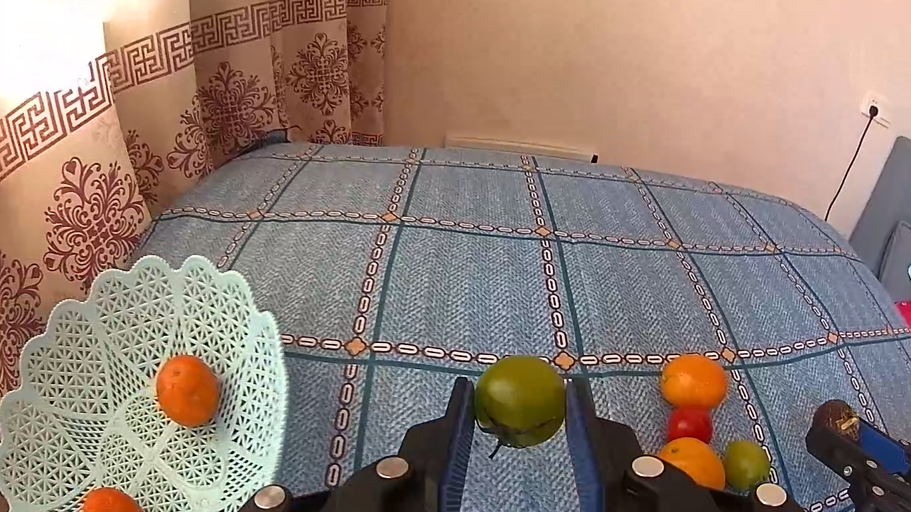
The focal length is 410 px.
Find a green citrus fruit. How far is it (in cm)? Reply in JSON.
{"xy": [519, 400], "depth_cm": 11.8}
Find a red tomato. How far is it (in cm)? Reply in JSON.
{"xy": [693, 421], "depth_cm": 20.0}
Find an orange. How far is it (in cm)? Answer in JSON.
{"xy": [186, 385], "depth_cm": 15.4}
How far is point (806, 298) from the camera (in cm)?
32.1
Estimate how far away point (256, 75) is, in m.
0.39
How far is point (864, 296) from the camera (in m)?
0.34
